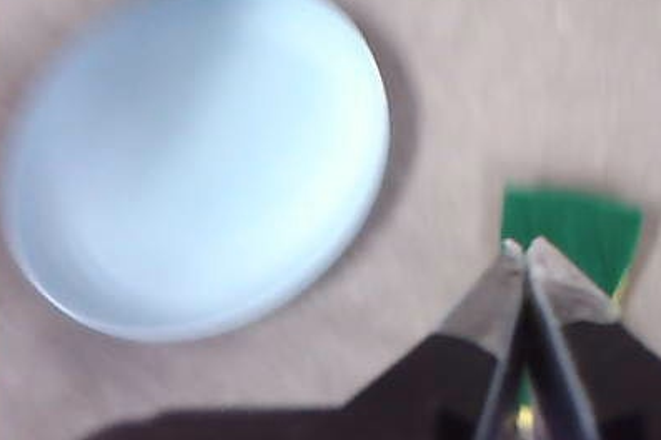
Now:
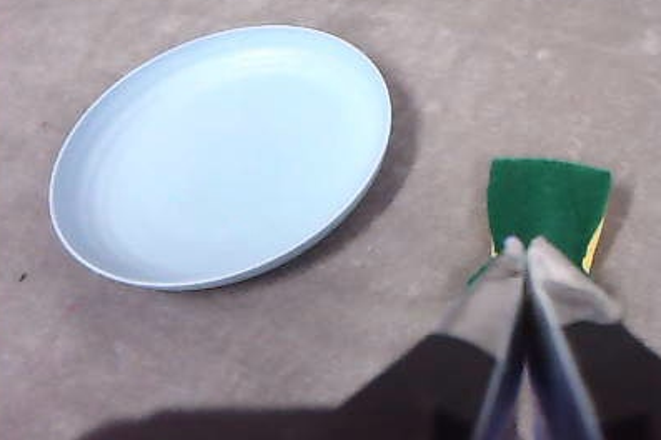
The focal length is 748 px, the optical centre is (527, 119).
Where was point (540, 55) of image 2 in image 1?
[559, 21]
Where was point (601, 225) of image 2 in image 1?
[631, 266]
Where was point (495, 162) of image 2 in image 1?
[510, 189]
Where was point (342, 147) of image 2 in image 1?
[331, 143]
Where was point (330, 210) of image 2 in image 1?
[323, 230]
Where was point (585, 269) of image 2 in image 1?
hidden
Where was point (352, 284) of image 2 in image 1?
[352, 317]
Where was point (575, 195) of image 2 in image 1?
[603, 236]
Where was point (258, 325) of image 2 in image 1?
[252, 365]
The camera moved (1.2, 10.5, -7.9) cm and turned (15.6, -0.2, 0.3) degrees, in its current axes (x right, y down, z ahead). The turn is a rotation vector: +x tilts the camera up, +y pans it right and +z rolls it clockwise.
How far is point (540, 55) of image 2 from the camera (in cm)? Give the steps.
Same point in image 1: (559, 21)
Lens distortion: small
Without the rotation = (559, 21) rotated by (-15.6, 0.2, -0.3) degrees = (562, 226)
Parallax in y = 226 - 55 = 171 px
Pixels from centre = 226 - 119 = 107 px
Depth = (focal length · move down - pixels from centre · move ahead) / parallax = (748 · 10.5 - 107 · (-7.9)) / 171 = (7854 - (-845.3)) / 171 = 8699.3 / 171 = 50.9 cm
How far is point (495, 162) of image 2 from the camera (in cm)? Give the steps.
Same point in image 1: (510, 189)
Lens distortion: small
Without the rotation = (510, 189) rotated by (-15.6, 0.2, -0.3) degrees = (513, 405)
Parallax in y = 405 - 162 = 243 px
Pixels from centre = 405 - 119 = 286 px
Depth = (focal length · move down - pixels from centre · move ahead) / parallax = (748 · 10.5 - 286 · (-7.9)) / 243 = (7854 - (-2259.4)) / 243 = 10113.4 / 243 = 41.6 cm
